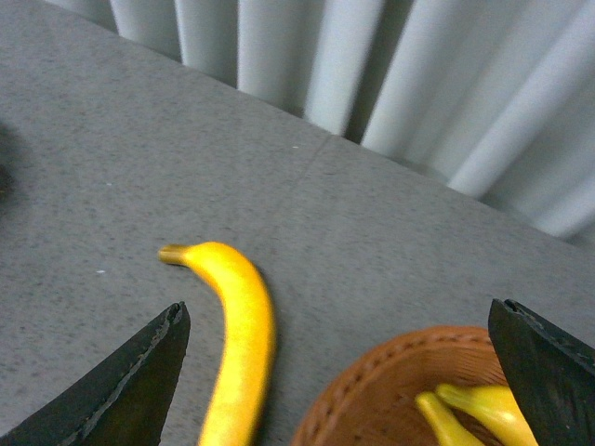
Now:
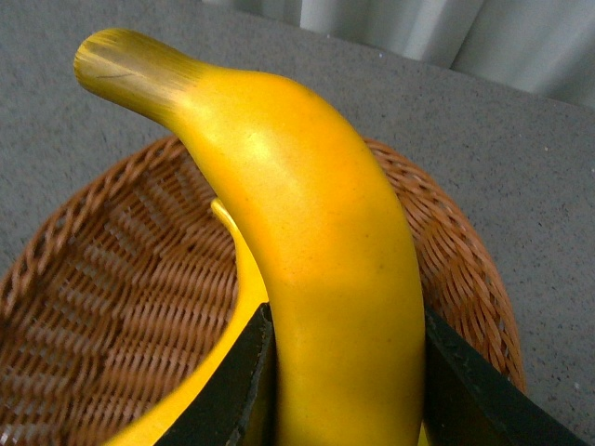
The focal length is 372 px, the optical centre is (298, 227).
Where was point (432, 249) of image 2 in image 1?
out of view
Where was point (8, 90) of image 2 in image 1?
[201, 219]
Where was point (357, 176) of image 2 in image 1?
moved
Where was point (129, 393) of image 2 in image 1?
out of view
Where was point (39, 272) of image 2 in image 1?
out of view
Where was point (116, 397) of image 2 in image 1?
out of view
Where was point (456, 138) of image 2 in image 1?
out of view
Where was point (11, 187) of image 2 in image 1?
[209, 327]
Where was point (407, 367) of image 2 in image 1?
out of view
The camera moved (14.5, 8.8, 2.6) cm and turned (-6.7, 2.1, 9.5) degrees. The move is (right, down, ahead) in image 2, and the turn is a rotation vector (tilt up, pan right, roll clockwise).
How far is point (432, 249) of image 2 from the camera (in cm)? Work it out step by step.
Match in image 1: out of view, so can't triangulate
Depth by eye ≈ 22.7 cm
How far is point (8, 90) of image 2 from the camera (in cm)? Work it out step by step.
Match in image 1: (201, 219)
Lens distortion: small
Corrected for the turn = (201, 219) rotated by (6.7, -2.1, -9.5) degrees = (182, 193)
Shift in x = 182 - 8 = 174 px
Pixels from centre = 182 - 298 = -116 px
Depth = (focal length · move right - pixels from centre · move ahead) / shift = (372 · 14.5 - (-116) · 2.6) / 174 = (5394 - (-301.6)) / 174 = 5695.6 / 174 = 32.7 cm
